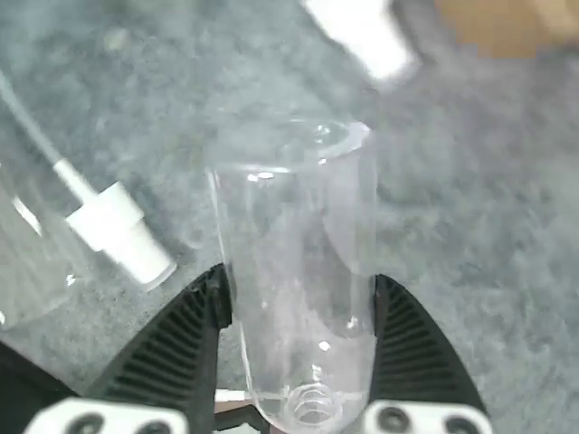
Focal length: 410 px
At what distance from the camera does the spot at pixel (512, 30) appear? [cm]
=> In camera coordinates, the spot at pixel (512, 30) has a depth of 12.3 cm.
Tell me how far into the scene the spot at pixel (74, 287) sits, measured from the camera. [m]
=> Measured from the camera, the spot at pixel (74, 287) is 0.179 m away.
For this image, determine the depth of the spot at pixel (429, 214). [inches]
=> The depth of the spot at pixel (429, 214) is 6.6 in.
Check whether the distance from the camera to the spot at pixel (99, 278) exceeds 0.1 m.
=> yes
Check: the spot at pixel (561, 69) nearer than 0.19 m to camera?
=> yes
